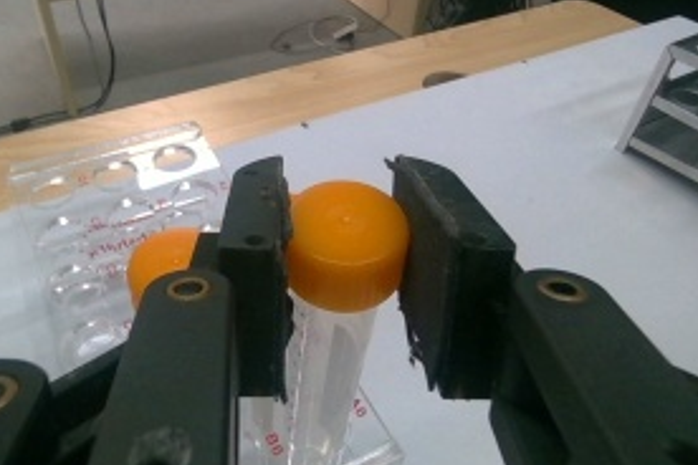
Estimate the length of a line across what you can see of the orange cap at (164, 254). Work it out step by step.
True size ≈ 1.7 cm
Endpoints: (130, 281), (196, 229)
Size in pixels = √((196 - 130)² + (281 - 229)²) = 84 px
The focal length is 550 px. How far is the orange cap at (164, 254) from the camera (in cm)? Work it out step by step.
Depth = focal length · true size / size in pixels = 550 · 1.7 / 84 = 11.1 cm
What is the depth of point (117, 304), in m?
0.171
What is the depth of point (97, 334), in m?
0.163
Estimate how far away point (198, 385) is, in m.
0.056
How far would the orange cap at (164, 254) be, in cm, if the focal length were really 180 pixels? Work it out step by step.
Depth = focal length · true size / size in pixels = 180 · 1.7 / 84 = 3.6 cm
